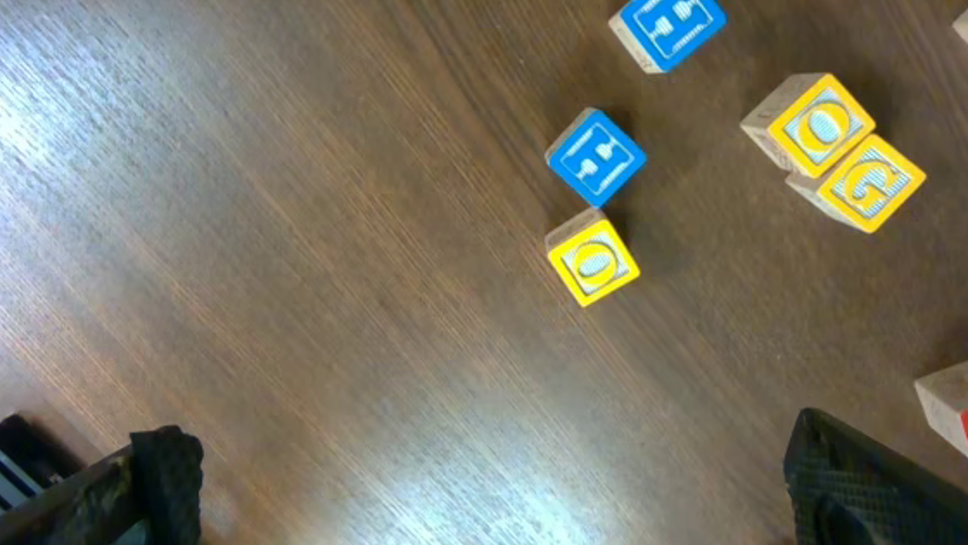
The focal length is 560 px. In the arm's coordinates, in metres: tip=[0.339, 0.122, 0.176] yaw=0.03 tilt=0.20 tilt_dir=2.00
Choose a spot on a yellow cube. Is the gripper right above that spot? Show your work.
Yellow cube: pixel (588, 255)
Going straight down, the gripper lands at: (505, 224)
Error right in the picture ≈ 0.037 m
Error up in the picture ≈ -0.006 m
Picture right, in the arm's axes = (cos(yaw), sin(yaw)) = (cos(0.03), sin(0.03)) = (1.000, 0.030)
Picture up, in the arm's axes = (-sin(yaw), cos(yaw)) = (-0.030, 1.000)
Move = error right · picture right + error up · picture up = 0.037 · (1.000, 0.030) + (-0.006) · (-0.030, 1.000) = (0.037, -0.005) m
New position = tip + move = (0.339, 0.122) + (0.037, -0.005) = (0.376, 0.117) m
Distance to move = √(0.037² + (-0.005)²) = 0.037 m
Lined up (within 0.02 m)? 0.037 ≥ 0.02, so no
